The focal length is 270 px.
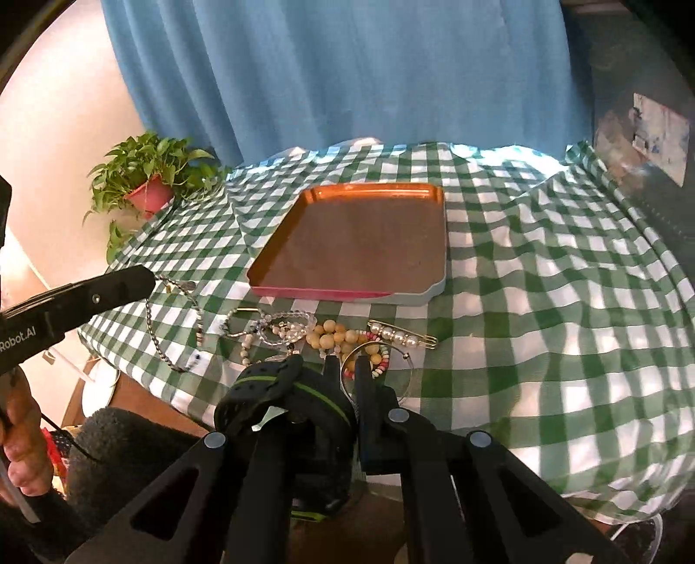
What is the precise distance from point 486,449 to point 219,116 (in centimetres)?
85.0

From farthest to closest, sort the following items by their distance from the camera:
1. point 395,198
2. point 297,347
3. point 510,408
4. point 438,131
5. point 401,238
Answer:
point 438,131 > point 395,198 > point 401,238 > point 297,347 > point 510,408

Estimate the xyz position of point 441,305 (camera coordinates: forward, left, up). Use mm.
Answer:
(256, -96, -10)

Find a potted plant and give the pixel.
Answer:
[147, 182]

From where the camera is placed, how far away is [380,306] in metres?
0.28

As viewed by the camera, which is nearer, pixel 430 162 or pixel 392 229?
pixel 392 229

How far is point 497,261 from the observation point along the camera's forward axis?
0.28 m

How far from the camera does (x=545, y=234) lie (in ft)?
0.94

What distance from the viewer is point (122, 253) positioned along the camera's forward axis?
0.54 m

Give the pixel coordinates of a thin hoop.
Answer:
[391, 364]

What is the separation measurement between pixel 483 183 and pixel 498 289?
25.7 cm

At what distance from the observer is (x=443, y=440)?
0.07 meters

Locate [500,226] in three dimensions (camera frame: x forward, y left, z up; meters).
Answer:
(0.307, -0.207, 0.091)

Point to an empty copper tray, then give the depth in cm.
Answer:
[360,242], 35.7 cm

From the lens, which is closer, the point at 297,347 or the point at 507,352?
the point at 507,352

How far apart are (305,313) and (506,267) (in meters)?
0.24

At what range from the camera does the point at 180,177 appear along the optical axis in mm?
634

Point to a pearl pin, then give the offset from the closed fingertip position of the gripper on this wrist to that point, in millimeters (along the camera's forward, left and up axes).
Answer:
[401,336], offset (111, -50, -2)

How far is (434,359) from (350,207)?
29.4 cm

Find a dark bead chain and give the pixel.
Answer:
[170,329]

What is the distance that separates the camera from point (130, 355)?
0.31 meters

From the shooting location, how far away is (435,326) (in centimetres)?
24.2
